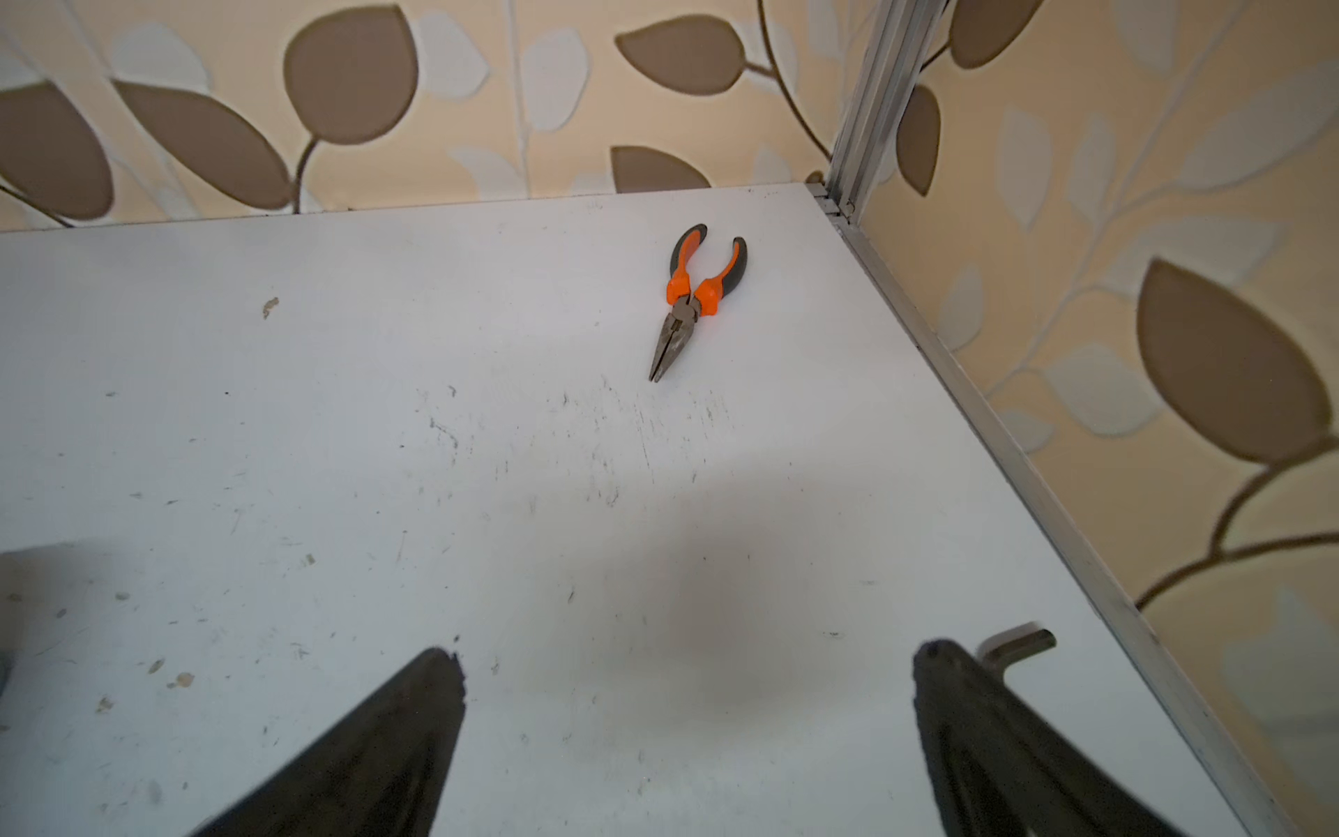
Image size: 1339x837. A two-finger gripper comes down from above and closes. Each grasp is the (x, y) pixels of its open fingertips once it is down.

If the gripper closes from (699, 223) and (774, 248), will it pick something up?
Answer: No

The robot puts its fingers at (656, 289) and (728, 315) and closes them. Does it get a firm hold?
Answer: Yes

